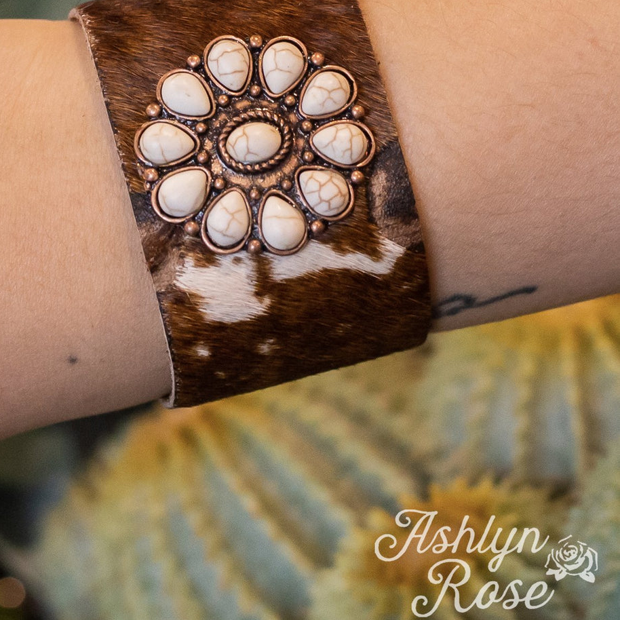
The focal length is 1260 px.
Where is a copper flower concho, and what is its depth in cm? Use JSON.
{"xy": [254, 145], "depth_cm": 19.1}
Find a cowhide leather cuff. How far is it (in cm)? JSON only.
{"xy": [263, 177], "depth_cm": 19.3}
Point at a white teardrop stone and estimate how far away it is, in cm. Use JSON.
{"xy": [165, 142], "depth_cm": 18.8}
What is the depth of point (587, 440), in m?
0.240
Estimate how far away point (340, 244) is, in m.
0.190
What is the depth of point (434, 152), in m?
0.194
